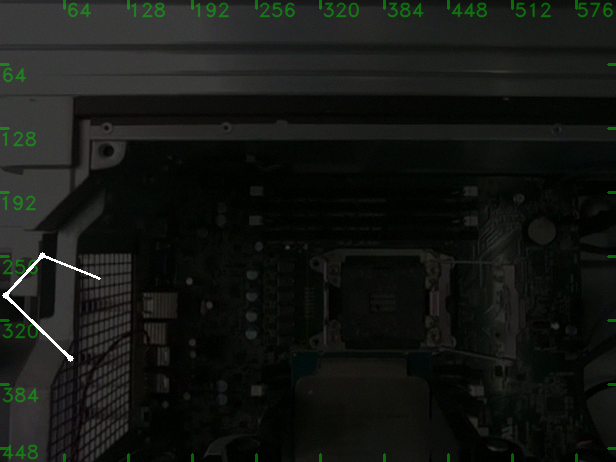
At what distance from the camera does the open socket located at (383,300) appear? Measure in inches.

13.4in from the camera.

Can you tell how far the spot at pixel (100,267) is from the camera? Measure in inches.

10.7in or so.

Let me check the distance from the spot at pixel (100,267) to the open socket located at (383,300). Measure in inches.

Approximately 7.2in.

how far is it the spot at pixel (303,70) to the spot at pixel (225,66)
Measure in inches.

About 2.4in apart.

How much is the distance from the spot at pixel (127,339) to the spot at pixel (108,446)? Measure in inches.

Close to 2.4in.

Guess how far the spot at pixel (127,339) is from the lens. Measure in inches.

Estimated at 12.2in.

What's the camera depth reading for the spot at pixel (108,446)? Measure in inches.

Roughly 11.1in from the viewpoint.

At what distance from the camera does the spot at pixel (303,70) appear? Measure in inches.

It's roughly 14.7in from the lens.

